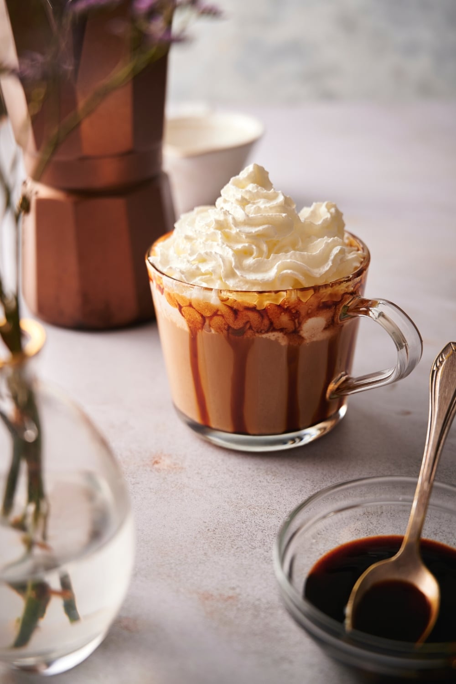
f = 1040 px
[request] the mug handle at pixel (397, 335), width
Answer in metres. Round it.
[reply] 0.03
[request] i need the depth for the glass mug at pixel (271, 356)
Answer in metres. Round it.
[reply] 0.41
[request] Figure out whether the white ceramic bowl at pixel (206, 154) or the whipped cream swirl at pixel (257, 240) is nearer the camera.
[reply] whipped cream swirl
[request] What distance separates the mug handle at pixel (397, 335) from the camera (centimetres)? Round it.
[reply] 41
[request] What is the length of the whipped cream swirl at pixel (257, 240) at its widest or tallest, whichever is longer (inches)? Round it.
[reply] 3
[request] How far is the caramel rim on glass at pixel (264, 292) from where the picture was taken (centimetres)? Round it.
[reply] 39
